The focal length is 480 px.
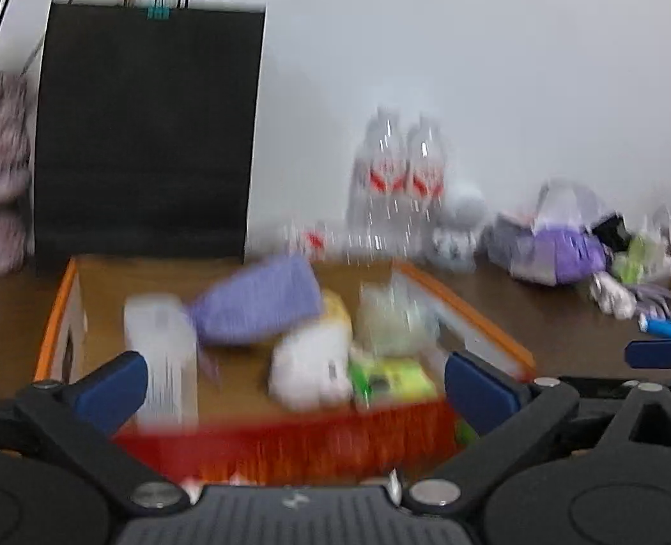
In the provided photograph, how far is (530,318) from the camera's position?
1.951 ft

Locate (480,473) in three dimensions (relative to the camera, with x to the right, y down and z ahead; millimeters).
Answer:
(23, 32, 68)

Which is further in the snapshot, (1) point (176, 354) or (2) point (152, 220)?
(2) point (152, 220)

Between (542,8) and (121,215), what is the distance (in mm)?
767

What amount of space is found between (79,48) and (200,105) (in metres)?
0.157

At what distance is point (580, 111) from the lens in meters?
0.810

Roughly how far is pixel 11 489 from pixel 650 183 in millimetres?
1246

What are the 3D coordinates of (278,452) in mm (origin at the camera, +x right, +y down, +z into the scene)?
(-31, 103, 257)

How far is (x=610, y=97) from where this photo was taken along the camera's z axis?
0.826 m

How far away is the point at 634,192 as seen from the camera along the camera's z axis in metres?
0.948

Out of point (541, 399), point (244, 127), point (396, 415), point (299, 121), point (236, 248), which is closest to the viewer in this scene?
point (541, 399)

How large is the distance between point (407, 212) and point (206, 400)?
455mm

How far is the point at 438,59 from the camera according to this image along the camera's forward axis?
2.237ft

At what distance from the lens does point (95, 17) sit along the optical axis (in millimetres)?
423

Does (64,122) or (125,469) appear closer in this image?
(125,469)

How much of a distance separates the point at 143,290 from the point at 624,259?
33.20 inches

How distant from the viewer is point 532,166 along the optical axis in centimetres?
81.6

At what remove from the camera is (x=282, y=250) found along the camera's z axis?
62.5 cm

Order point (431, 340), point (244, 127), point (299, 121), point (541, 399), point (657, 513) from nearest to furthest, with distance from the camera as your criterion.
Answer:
point (657, 513)
point (541, 399)
point (431, 340)
point (244, 127)
point (299, 121)

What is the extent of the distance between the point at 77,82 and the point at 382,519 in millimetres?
534

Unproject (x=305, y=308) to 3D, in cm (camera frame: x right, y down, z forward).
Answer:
(-2.5, 3.0, 39.7)

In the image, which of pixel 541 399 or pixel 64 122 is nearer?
pixel 541 399

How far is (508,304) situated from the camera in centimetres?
63.6
